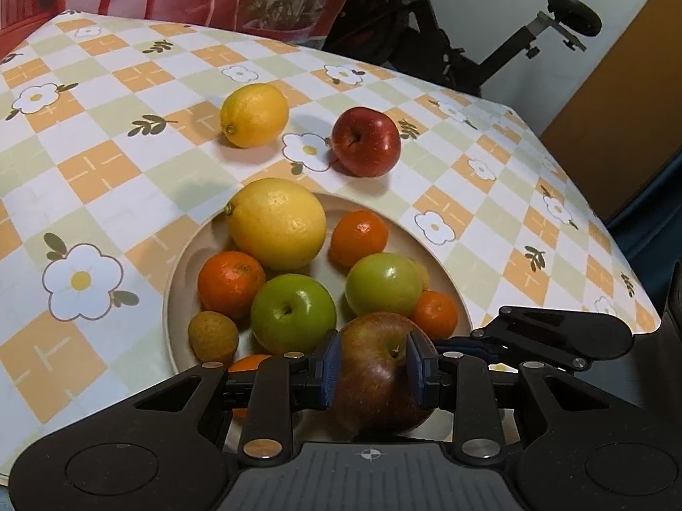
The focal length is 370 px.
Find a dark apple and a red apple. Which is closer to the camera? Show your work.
Dark apple: at (372, 398), depth ≈ 14.6 cm
Red apple: at (367, 141), depth ≈ 31.0 cm
Comparison: 14.6 < 31.0
Closer to the camera: dark apple
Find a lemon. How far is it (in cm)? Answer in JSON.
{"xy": [254, 115], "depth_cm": 27.0}
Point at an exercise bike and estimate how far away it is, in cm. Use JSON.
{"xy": [372, 29], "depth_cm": 126.9}
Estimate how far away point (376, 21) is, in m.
1.233
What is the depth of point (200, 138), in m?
0.286
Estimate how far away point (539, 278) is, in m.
0.368
